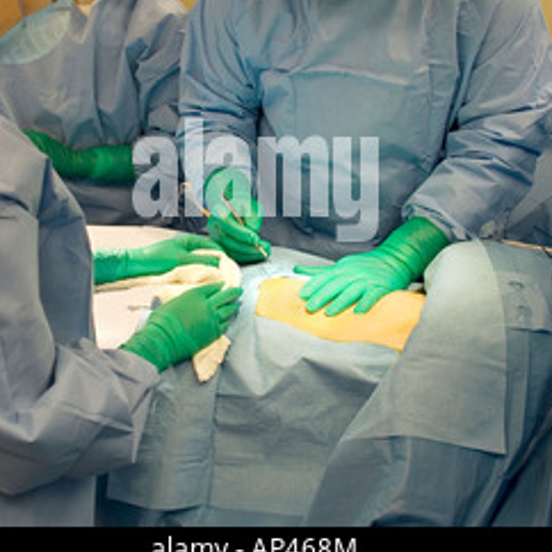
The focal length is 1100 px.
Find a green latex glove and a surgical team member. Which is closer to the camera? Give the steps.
Green latex glove: at (372, 270), depth ~ 150.8 cm
Surgical team member: at (106, 53), depth ~ 187.7 cm
Depths: 150.8 < 187.7
Answer: green latex glove
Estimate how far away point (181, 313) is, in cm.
136.0
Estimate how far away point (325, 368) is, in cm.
133.3
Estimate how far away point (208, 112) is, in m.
1.737
